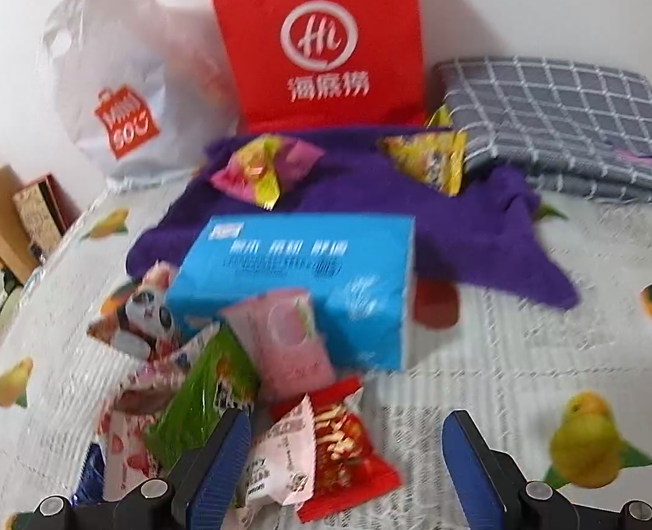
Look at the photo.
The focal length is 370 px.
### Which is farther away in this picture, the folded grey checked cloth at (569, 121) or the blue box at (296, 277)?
I think the folded grey checked cloth.

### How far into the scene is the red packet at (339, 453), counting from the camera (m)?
About 0.168m.

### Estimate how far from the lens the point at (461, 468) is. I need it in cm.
The point at (461, 468) sits about 8.6cm away.

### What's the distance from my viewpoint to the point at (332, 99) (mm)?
The point at (332, 99) sits about 418mm away.

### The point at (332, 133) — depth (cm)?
About 43.1cm.

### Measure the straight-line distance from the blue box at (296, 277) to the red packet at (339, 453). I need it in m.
Roughly 0.100m.

